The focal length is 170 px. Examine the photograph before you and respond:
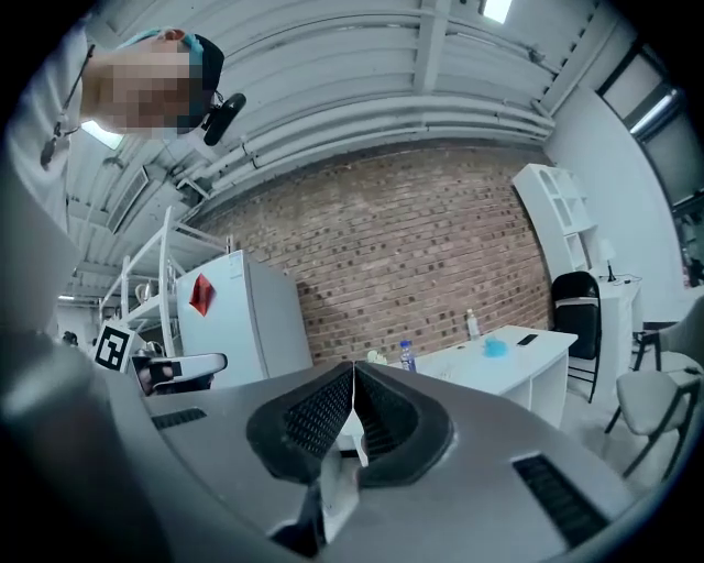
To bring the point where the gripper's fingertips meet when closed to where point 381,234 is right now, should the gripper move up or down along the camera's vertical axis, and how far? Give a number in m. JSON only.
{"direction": "up", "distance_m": 0.393}

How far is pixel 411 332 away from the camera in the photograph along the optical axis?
107.1 centimetres

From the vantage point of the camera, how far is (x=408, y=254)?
113.4 cm

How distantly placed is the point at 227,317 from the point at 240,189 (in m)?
1.490

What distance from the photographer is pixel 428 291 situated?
42.96 inches

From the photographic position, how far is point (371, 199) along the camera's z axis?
1.211 metres

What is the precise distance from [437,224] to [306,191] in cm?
108.6

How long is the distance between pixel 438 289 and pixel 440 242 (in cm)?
34.6

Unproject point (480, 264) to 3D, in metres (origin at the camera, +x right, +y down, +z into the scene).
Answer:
(0.927, -0.130, 1.071)

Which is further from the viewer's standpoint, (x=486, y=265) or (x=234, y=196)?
(x=234, y=196)

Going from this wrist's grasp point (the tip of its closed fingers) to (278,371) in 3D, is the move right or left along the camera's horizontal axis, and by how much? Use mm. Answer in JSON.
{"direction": "left", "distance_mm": 335}

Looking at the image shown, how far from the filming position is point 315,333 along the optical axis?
1.135 meters

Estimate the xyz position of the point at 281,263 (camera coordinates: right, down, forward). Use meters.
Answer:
(-0.575, -0.144, 1.224)

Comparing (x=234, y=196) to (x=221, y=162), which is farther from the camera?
(x=234, y=196)

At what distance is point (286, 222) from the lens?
126.2cm

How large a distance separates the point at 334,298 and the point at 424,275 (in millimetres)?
639

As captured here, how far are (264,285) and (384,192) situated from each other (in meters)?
1.080

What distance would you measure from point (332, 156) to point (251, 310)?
1458 millimetres

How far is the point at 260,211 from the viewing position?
1.307 metres

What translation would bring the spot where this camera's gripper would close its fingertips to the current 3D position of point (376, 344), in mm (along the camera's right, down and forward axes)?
(151, 373, 978)

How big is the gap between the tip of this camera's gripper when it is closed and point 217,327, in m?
0.755

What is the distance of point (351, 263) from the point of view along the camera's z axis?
1167 millimetres

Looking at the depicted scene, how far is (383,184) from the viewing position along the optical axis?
121.8 centimetres

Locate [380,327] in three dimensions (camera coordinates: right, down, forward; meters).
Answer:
(0.166, 0.305, 1.097)

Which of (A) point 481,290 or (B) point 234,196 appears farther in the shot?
(B) point 234,196
